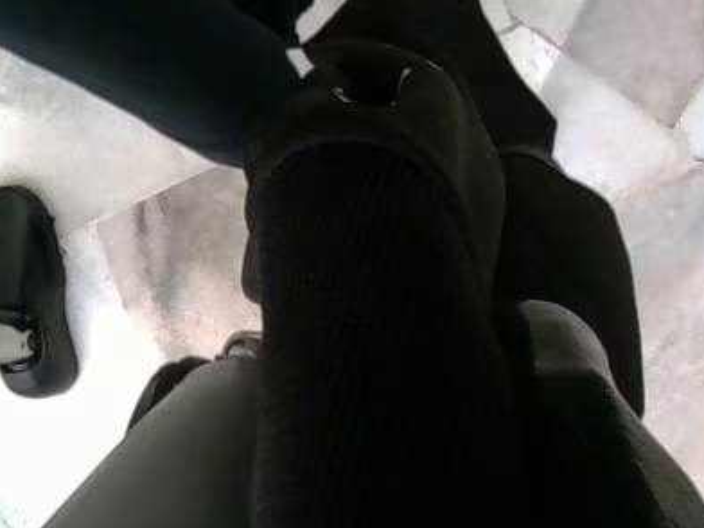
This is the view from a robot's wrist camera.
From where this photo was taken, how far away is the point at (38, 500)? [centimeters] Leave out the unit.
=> 70.1
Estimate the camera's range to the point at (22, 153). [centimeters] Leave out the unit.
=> 63.6
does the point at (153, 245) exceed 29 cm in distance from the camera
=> yes
